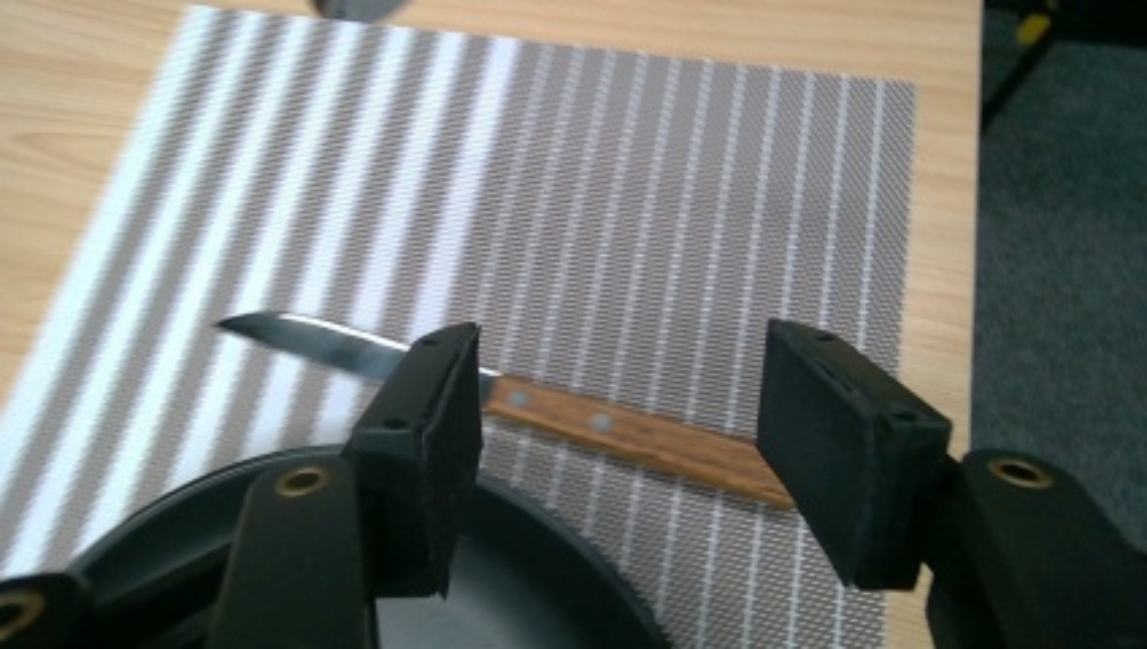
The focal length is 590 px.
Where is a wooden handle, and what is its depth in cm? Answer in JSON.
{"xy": [650, 439], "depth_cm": 18.4}
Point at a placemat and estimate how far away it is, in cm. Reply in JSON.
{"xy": [388, 179], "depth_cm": 22.3}
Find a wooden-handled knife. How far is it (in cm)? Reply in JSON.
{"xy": [715, 458], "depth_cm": 18.1}
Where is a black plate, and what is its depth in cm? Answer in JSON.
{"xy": [539, 596], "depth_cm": 16.5}
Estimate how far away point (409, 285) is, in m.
0.210
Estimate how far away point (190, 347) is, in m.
0.210
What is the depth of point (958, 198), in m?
0.204
